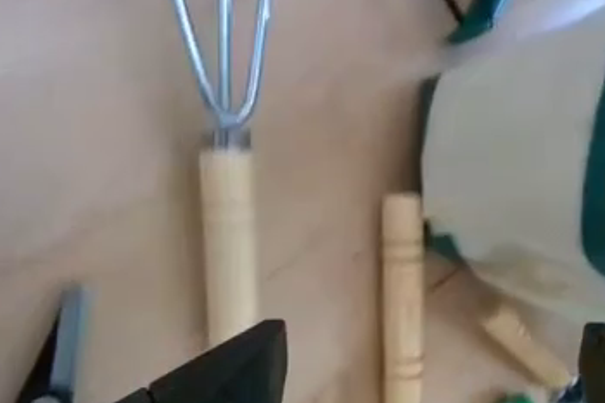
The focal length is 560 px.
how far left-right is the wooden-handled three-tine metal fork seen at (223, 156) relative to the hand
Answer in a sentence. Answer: The off-center distance of the wooden-handled three-tine metal fork seen at (223, 156) from the gripper centerline is 0.061 metres to the left.
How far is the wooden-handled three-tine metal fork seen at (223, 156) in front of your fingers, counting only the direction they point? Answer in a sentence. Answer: Along the gripper's pointing direction, the wooden-handled three-tine metal fork seen at (223, 156) lies ahead of the fingertips by 0.083 metres.
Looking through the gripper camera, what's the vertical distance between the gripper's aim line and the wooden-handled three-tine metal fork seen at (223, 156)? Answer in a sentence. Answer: Measured in the wrist cam image, the wooden-handled three-tine metal fork seen at (223, 156)'s vertical distance from the end effector's aim line is 0.021 metres up.
